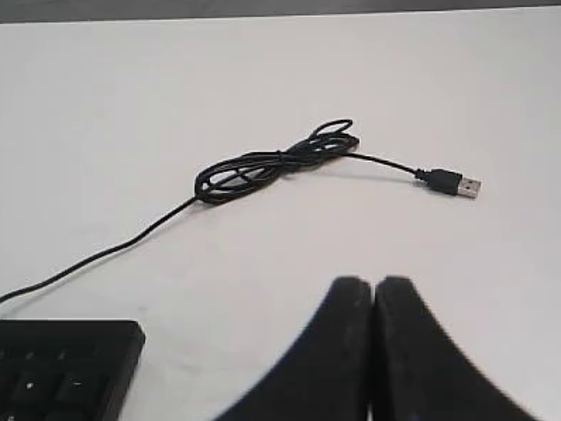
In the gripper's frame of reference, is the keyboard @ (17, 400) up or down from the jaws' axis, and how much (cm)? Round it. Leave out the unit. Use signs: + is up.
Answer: -11
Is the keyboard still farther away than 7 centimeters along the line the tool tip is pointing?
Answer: Yes
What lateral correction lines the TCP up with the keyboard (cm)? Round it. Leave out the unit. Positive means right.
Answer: -14
